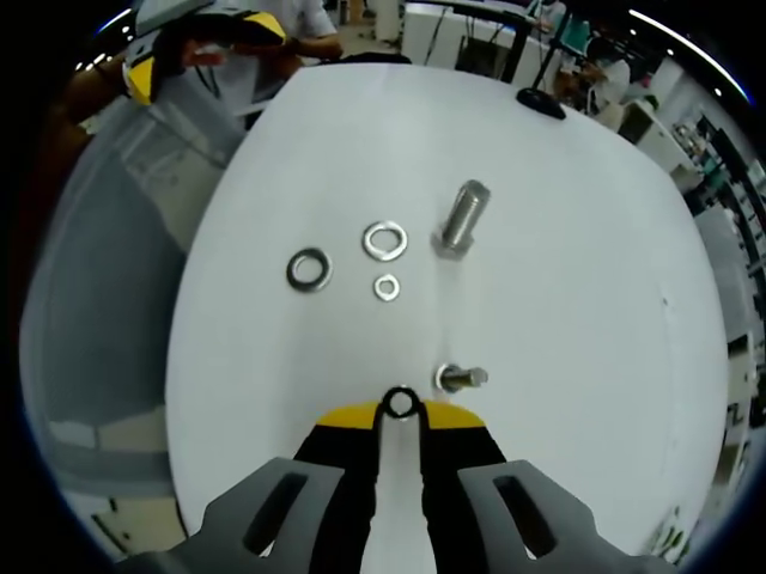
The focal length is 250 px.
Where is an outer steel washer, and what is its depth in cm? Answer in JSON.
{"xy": [378, 254], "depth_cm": 19.0}
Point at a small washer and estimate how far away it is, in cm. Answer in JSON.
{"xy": [315, 254], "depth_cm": 18.8}
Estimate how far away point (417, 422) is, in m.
0.15
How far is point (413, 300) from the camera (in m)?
0.18
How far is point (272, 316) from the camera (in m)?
0.17
